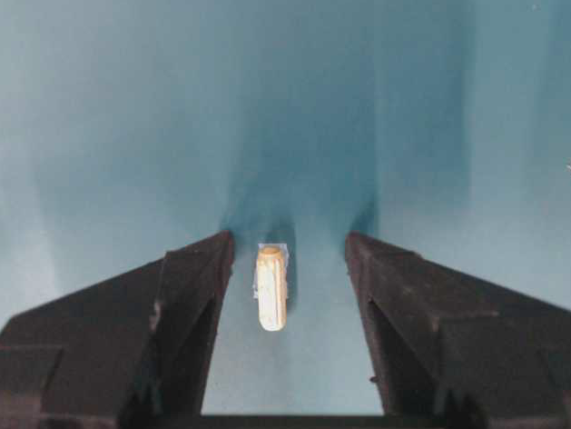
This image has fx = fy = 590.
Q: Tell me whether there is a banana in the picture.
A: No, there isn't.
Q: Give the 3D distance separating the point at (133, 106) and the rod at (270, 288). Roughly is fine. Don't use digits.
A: sixty-six millimetres
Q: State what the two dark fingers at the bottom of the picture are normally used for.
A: Gripping and holding objects.
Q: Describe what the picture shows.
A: A small pale peg-like piece lies on a smooth blue-grey surface between two dark gripper fingers.
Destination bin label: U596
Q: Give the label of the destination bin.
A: The destination bin is labelled U596.
